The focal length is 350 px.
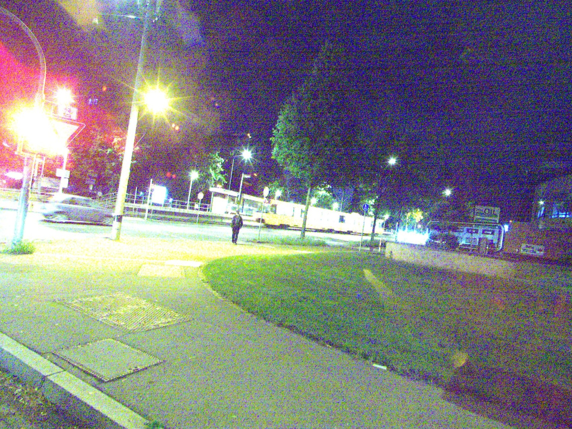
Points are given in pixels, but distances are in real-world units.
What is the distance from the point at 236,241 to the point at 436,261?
38.9 ft

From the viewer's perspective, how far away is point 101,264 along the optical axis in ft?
26.3

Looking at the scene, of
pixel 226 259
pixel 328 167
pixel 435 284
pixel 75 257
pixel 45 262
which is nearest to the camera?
pixel 435 284

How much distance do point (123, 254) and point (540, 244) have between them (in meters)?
62.4

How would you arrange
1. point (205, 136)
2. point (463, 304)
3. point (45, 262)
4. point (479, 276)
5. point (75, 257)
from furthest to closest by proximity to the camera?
point (205, 136) > point (75, 257) > point (45, 262) > point (479, 276) > point (463, 304)

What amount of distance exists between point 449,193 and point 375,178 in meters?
29.4

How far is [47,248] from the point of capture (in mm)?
9634

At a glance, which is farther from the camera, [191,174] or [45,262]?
[191,174]

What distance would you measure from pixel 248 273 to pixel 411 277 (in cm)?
336

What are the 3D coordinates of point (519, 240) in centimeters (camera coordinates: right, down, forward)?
(3731, 397, 5518)

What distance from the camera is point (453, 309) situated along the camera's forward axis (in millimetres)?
5275

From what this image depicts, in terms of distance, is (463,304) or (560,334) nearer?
(560,334)

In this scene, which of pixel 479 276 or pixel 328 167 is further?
pixel 328 167

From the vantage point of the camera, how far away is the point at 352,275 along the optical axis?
22.4 ft

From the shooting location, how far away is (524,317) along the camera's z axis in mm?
5026

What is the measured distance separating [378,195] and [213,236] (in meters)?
18.7

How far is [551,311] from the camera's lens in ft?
17.5

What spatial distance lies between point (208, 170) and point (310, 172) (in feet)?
117

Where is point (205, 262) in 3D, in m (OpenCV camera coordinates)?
(-2.26, 1.29, 9.89)

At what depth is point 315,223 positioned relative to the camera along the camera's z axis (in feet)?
169

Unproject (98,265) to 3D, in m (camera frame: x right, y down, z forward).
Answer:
(-4.12, 1.08, 7.87)

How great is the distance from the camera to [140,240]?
15.0 m

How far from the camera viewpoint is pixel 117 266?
802 centimetres
